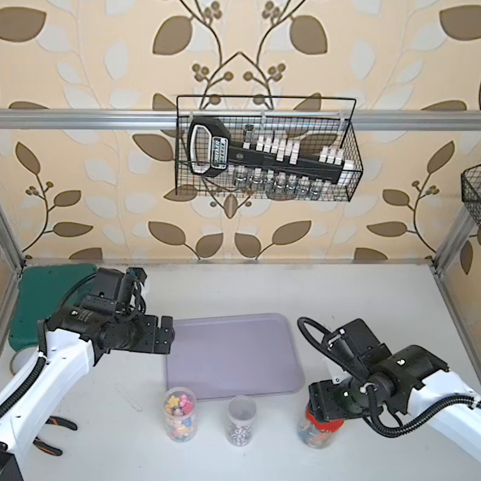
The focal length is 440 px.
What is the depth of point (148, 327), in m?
0.759
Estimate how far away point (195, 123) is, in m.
0.832
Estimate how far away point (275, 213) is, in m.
1.142
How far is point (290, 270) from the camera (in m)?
1.218
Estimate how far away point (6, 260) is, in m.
1.230
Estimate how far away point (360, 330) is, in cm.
65.1
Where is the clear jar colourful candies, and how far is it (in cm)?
(180, 403), 86.6 cm
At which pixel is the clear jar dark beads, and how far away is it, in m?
(241, 413), 0.865 m
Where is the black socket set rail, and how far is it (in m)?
(262, 165), 0.873 m
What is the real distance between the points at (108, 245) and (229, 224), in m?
0.338
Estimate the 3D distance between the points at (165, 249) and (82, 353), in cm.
71.2
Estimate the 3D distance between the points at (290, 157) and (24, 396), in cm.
62.9
